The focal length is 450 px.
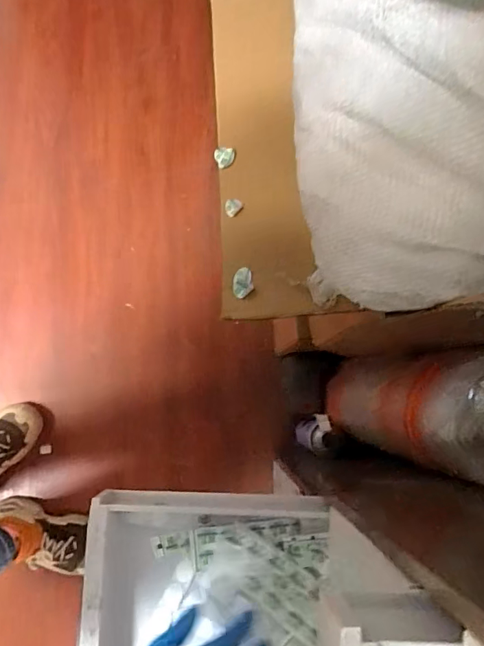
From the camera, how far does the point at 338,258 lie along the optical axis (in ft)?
1.232

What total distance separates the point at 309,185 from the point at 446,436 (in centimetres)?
28.6

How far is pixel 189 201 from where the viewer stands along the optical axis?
1.023 m

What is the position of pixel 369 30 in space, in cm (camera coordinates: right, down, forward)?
(9.1, -21.0, 32.5)

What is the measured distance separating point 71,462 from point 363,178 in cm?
88.8

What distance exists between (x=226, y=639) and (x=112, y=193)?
0.926 meters

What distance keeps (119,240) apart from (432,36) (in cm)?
85.0

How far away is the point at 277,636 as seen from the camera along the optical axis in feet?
1.622

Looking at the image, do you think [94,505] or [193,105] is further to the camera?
[193,105]

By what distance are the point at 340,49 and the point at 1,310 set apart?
1013 millimetres

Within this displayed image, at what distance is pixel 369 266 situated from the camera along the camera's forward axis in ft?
1.167

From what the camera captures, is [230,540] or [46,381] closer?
[230,540]

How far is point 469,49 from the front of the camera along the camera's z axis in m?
0.265

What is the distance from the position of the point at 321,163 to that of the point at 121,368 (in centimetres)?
78.4

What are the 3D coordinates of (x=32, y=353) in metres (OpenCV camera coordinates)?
(-0.488, 0.070, 1.043)

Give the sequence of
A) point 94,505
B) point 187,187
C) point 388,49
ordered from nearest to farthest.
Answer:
point 388,49 → point 94,505 → point 187,187

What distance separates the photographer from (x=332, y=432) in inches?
32.38

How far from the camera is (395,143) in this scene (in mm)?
330

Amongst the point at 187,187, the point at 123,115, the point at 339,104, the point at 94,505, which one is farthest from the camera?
the point at 123,115

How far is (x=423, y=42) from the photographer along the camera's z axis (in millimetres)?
292

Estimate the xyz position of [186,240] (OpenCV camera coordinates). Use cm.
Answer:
(-12.8, -18.8, 102.9)

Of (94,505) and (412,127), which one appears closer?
(412,127)

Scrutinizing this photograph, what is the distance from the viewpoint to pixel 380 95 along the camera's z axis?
32.8cm
